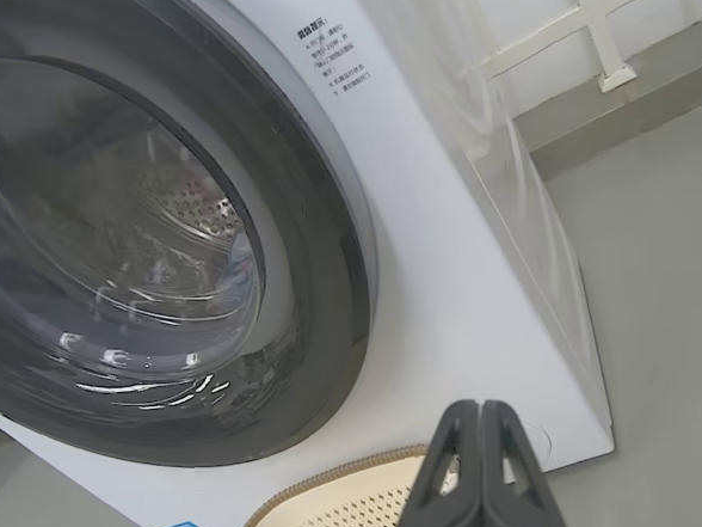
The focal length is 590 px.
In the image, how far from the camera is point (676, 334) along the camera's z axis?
630 mm

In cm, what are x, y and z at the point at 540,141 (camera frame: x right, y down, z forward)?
(36.3, -23.5, 111.0)

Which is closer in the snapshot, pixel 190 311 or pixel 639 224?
pixel 190 311

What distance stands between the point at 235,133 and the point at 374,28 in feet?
0.36

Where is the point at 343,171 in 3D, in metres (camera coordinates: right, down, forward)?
(-0.003, -0.061, 0.411)

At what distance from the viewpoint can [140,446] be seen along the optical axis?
1.954ft

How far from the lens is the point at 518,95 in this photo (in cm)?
119.2

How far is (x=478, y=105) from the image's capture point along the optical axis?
1.889 ft

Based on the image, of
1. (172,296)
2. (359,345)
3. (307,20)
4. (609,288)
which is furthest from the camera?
(609,288)

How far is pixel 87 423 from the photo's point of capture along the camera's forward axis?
0.60 metres

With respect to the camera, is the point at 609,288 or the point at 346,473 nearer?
the point at 346,473

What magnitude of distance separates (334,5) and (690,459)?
1.582ft

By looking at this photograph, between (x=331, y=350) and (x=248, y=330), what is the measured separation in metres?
0.09

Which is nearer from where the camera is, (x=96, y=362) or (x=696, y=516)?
(x=696, y=516)

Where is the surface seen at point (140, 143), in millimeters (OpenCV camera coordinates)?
(-156, -89, 491)

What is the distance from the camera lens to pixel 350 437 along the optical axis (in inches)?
23.27

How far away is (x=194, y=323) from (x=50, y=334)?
13.0cm

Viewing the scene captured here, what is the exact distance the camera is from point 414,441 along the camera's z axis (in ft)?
1.89

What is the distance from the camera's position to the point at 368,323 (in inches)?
17.67

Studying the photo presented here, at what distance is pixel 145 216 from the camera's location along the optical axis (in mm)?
538

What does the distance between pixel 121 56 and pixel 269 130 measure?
0.10 meters

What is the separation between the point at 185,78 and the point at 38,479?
4.853 feet

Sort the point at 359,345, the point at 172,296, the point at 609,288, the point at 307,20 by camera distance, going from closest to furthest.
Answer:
the point at 307,20 < the point at 359,345 < the point at 172,296 < the point at 609,288
